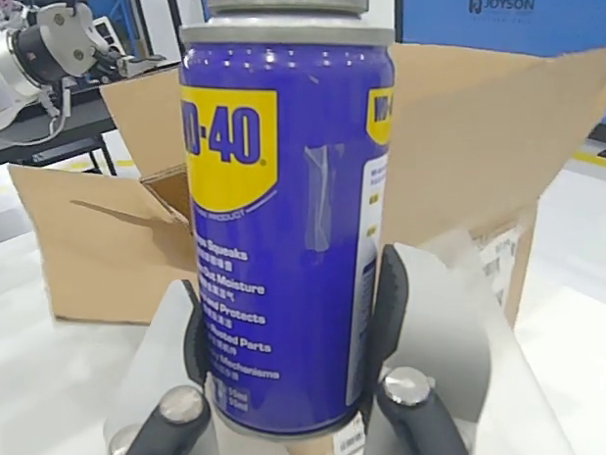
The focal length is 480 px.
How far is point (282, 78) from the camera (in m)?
0.08
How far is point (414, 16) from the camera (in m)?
2.58
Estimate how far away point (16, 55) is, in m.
0.51
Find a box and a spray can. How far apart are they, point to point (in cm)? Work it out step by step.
Box: pixel (485, 128), depth ~ 24.9 cm
Spray can: pixel (285, 78), depth ~ 7.8 cm
Offset across the image ~ 10.7 cm
Depth offset = 24.9 - 7.8 = 17.1 cm
Total distance = sqrt(offset across the image**2 + depth offset**2) = sqrt(10.7**2 + 17.1**2) = 20.2 cm
